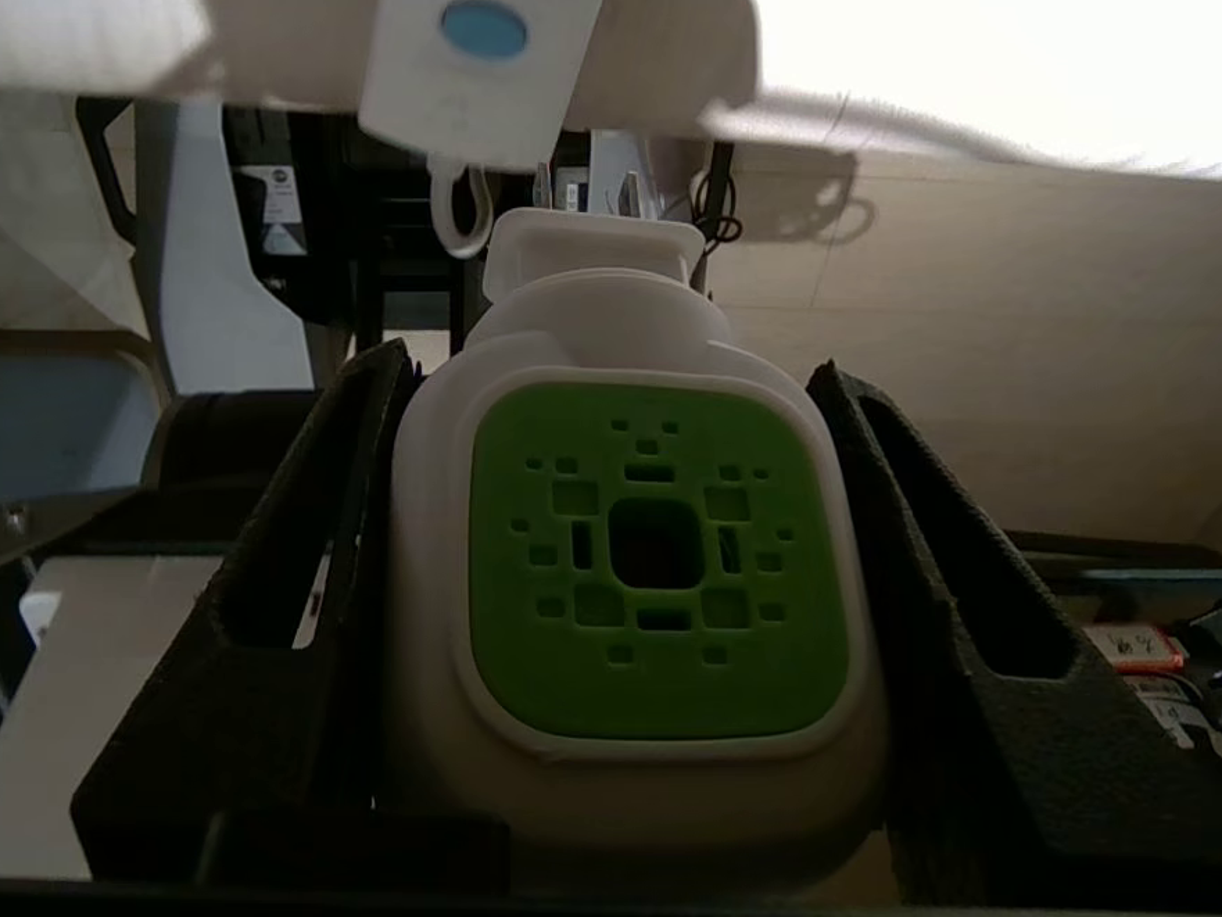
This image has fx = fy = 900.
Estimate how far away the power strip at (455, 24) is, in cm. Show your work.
Physical size ≈ 5.9 cm
Opposite edges: (378, 11), (585, 48)
Size in the image = sqrt((585 - 378)^2 + (48 - 11)^2) = 210 px
Depth = focal length * physical size / size in the image = 900 * 5.9 / 210 = 25.3 cm
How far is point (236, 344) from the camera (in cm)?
97.6
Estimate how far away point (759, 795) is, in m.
0.08
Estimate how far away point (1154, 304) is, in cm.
112.9
